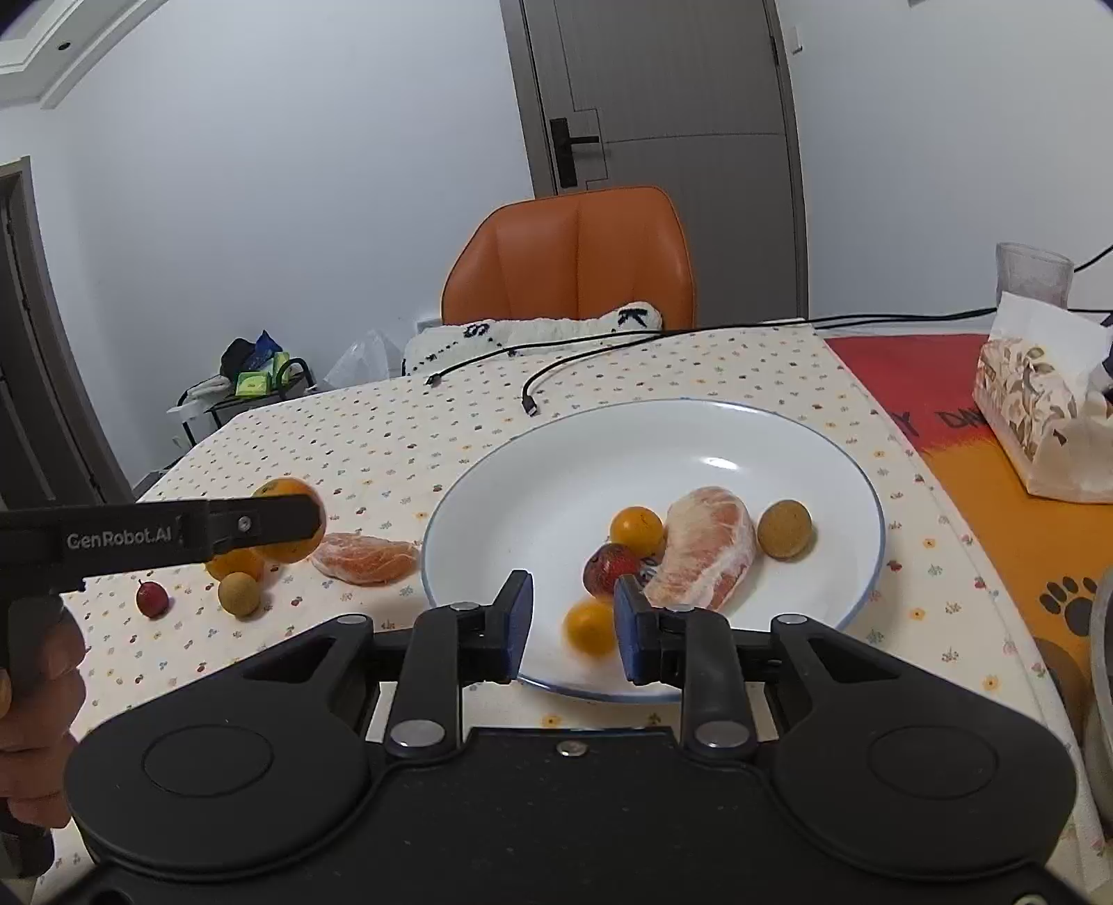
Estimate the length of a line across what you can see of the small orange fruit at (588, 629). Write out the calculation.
True size ~ 2.5 cm
Endpoints: (585, 599), (591, 659)
Apparent size = sqrt((591 - 585)**2 + (659 - 599)**2) = 60 px
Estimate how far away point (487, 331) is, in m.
0.858
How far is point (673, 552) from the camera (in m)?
0.228
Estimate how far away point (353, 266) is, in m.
1.675
